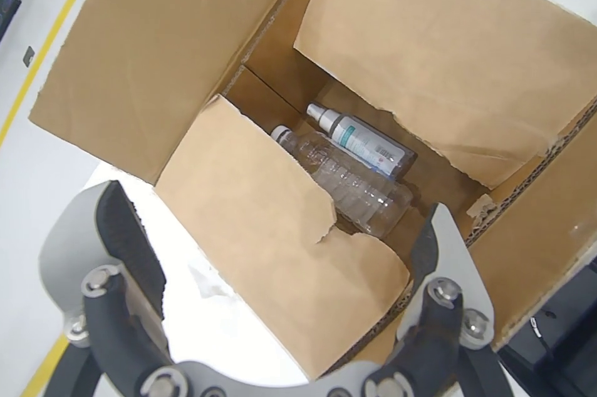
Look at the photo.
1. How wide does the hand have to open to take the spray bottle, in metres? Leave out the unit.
0.039
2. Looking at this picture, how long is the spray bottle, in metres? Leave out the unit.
0.145
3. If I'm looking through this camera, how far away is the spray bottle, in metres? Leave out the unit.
0.337
